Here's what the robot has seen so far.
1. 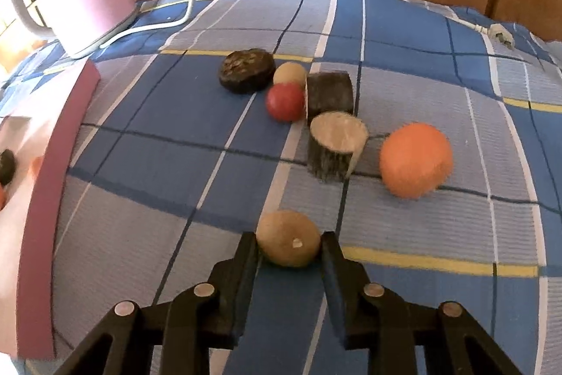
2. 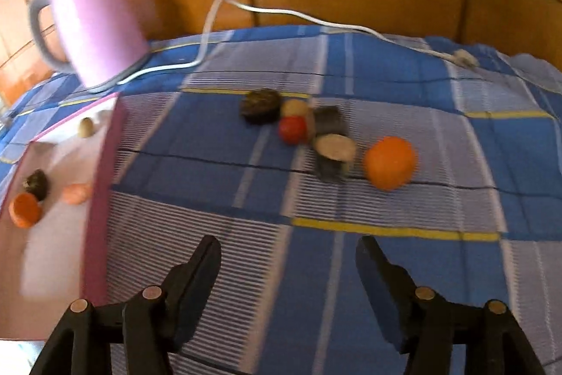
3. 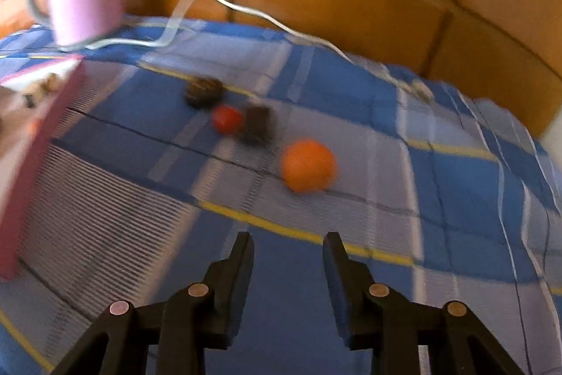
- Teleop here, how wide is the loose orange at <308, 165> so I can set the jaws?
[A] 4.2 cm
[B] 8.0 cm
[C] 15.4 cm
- [A]
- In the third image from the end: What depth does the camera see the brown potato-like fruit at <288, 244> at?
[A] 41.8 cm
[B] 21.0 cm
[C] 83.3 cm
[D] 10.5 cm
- [D]
